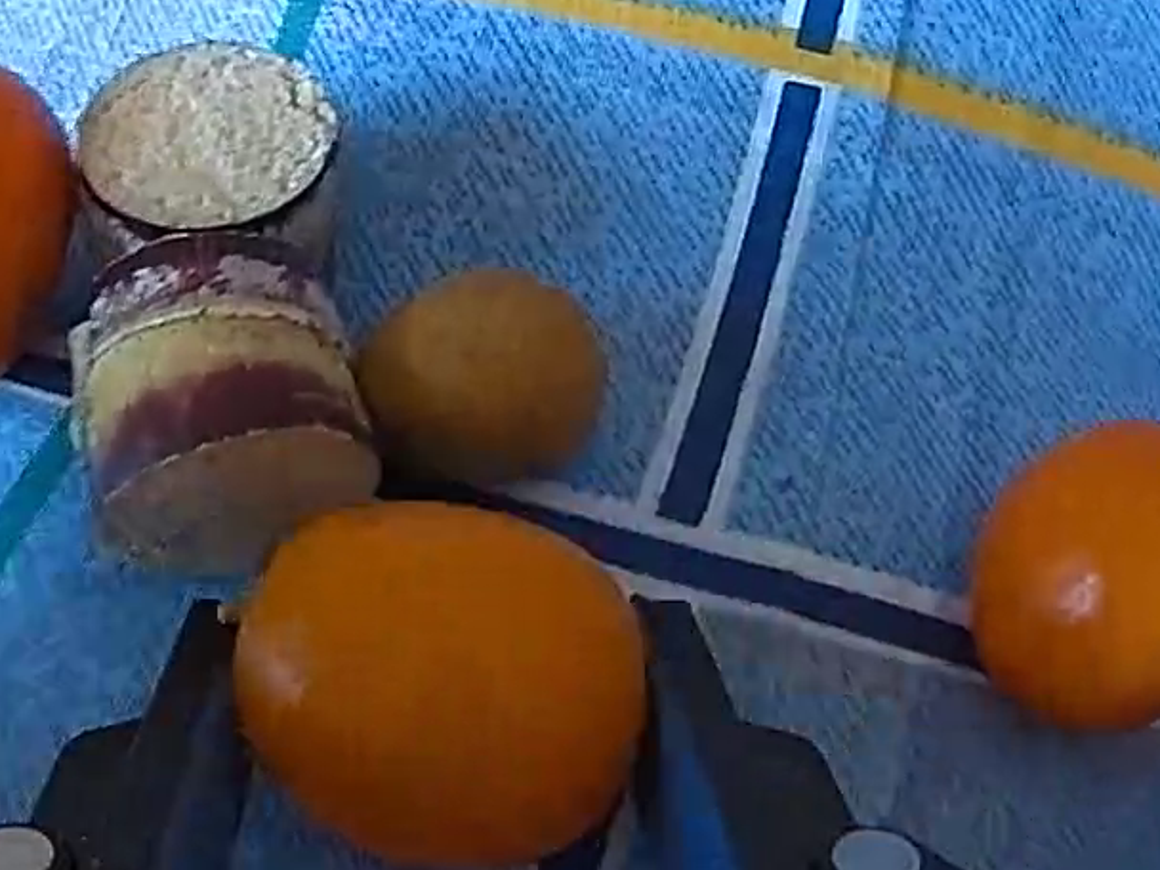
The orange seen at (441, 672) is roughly 0.038 m across.
